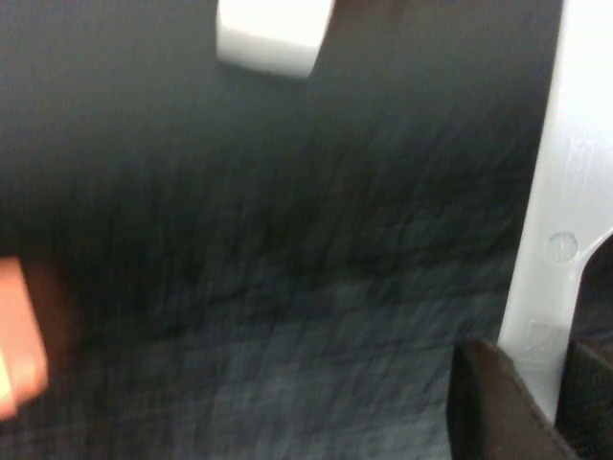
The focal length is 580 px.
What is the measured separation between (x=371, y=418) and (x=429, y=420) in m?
0.025

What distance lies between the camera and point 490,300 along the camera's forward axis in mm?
244

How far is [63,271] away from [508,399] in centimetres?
17.7

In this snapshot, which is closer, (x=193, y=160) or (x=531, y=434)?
(x=531, y=434)

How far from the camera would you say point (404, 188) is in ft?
0.778

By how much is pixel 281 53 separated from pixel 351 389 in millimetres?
137

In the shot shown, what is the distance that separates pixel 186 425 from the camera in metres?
0.224

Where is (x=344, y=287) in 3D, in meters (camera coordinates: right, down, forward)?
(0.017, 0.020, 0.234)

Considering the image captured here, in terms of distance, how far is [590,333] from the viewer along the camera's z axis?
25.1 centimetres

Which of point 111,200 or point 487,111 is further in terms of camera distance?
point 487,111

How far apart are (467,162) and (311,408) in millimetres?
119

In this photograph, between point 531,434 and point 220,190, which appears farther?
point 220,190

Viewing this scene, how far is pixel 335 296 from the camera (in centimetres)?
23.4

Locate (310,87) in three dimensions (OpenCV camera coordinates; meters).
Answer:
(0.003, -0.060, 0.230)

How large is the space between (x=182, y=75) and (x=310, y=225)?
0.250ft

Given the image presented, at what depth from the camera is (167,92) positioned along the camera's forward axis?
22.2 cm

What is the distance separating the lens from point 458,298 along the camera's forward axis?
24.2 cm

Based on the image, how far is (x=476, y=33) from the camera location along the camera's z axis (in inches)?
9.45

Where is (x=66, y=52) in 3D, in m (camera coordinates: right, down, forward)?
(-0.087, -0.069, 0.215)

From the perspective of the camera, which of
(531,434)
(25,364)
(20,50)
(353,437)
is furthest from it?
(353,437)

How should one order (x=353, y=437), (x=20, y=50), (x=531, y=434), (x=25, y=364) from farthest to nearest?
(x=353, y=437), (x=20, y=50), (x=25, y=364), (x=531, y=434)

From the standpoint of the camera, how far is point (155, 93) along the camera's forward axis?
22.1 centimetres

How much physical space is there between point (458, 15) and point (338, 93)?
2.37 inches
